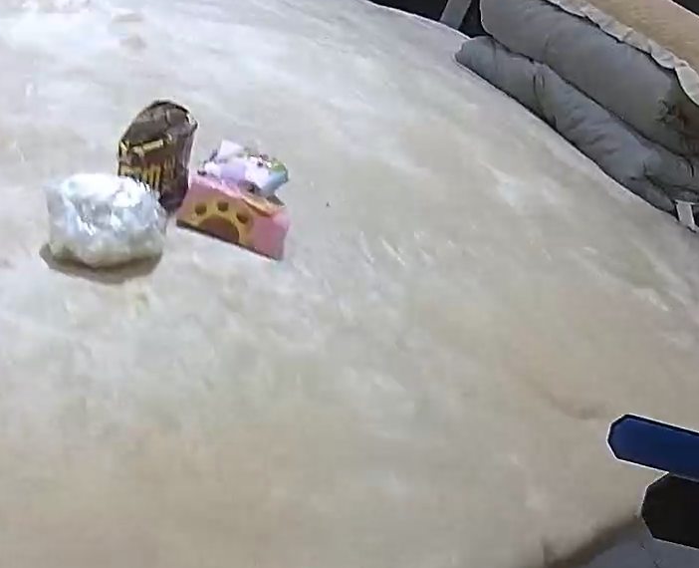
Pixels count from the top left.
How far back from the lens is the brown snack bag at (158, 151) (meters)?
Approximately 0.308 metres

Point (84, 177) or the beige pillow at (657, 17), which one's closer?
Point (84, 177)

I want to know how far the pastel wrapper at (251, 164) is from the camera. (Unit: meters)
Approximately 0.379 metres

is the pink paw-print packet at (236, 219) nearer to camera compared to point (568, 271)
Yes

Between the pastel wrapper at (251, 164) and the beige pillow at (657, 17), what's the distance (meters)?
Approximately 1.146 metres

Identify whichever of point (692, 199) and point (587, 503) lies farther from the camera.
Point (692, 199)

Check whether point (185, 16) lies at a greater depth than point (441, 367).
Yes

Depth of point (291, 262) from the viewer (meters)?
Approximately 0.354 metres

